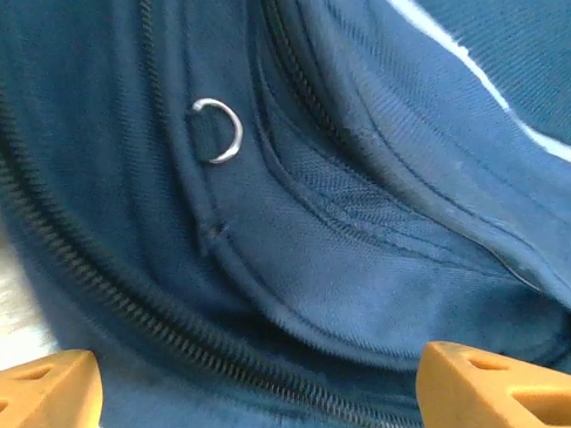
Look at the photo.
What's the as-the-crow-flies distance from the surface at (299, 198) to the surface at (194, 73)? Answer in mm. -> 41 millimetres
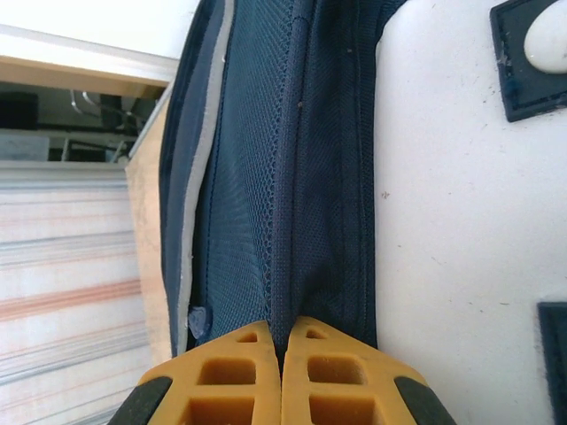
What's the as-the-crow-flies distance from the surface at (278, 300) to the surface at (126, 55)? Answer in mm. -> 546 millimetres
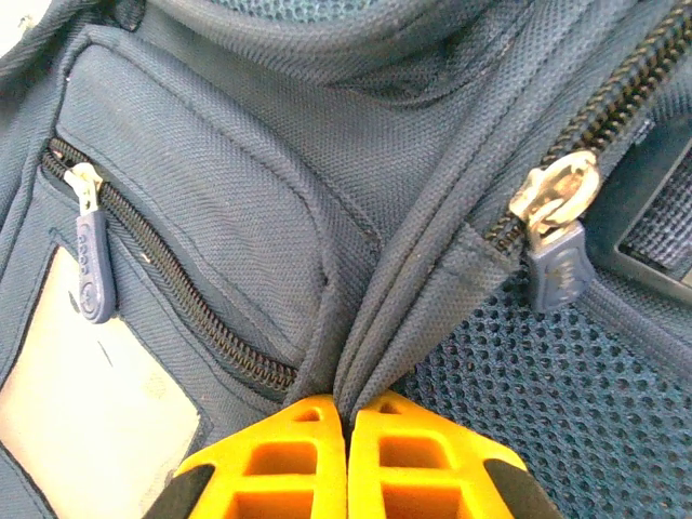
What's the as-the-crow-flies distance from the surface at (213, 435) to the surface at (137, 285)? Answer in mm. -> 46 millimetres
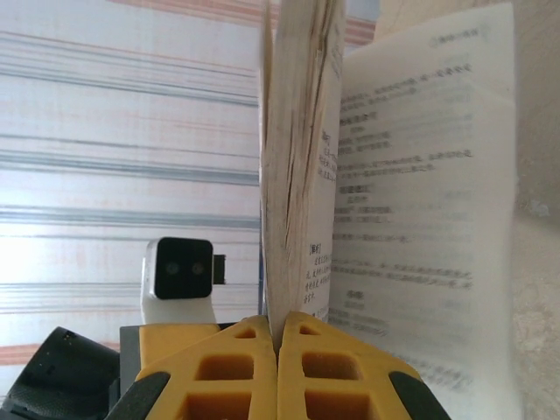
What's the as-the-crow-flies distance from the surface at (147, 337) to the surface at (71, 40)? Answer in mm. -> 400 millimetres
